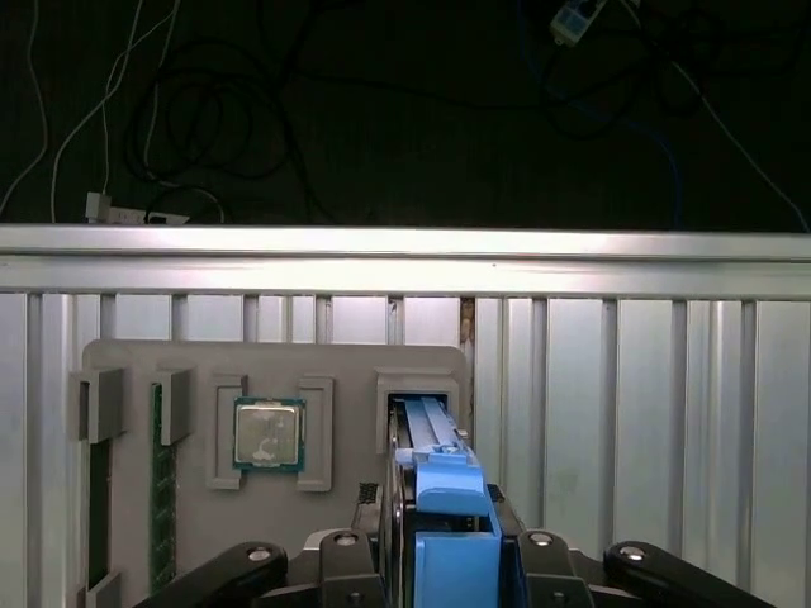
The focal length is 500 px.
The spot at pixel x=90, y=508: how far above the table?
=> Its height is 0.023 metres.
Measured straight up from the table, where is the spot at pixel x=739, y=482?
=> Its height is 0.000 metres.
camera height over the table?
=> It's 0.277 metres up.
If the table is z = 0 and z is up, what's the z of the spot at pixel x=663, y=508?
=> Its height is 0.000 metres.
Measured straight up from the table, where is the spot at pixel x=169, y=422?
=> Its height is 0.031 metres.
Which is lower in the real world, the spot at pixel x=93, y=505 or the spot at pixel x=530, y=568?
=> It's the spot at pixel x=93, y=505.
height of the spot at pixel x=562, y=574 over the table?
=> Its height is 0.184 metres.
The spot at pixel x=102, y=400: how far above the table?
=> It's 0.028 metres up.
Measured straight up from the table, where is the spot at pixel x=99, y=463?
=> Its height is 0.017 metres.
